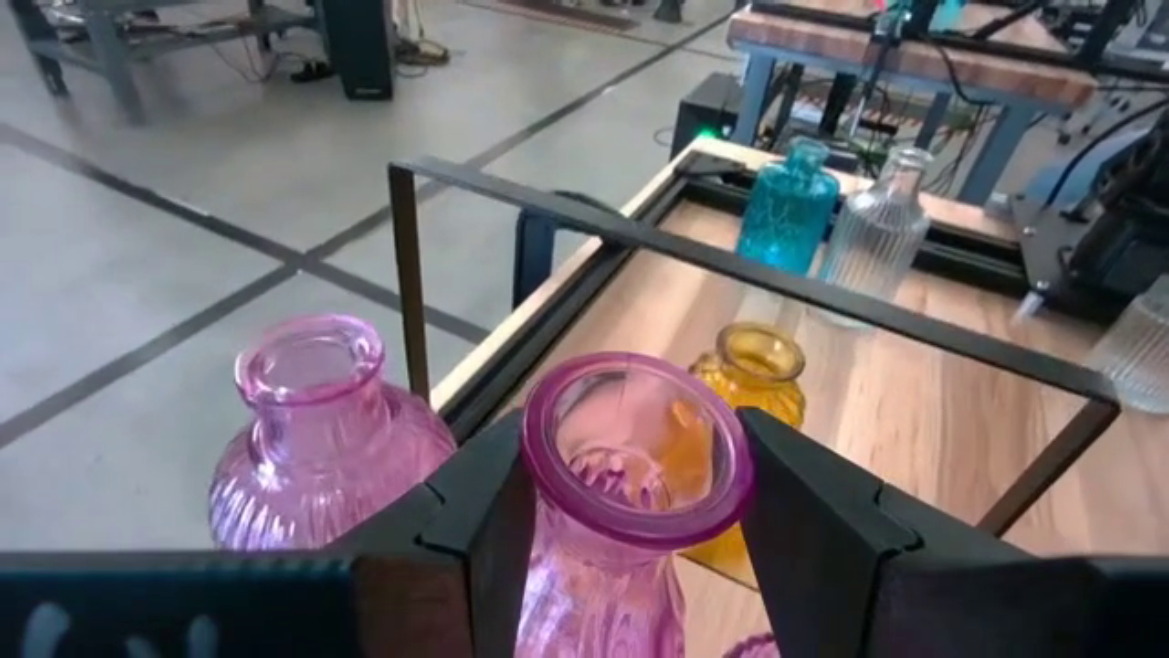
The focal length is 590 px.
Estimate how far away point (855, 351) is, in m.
0.43
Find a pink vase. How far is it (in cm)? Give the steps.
Location: (342, 441)
Edge pixels: (210, 505), (381, 379)
Span in the image = sqrt((381 - 210)**2 + (505 - 379)**2) = 212 px
Actual span ~ 5.2 cm
Depth = focal length * actual span / span in the image = 590 * 5.2 / 212 = 14.5 cm
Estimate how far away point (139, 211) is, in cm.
212.4
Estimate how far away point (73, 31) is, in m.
2.85
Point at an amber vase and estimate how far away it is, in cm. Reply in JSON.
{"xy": [753, 366], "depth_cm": 24.4}
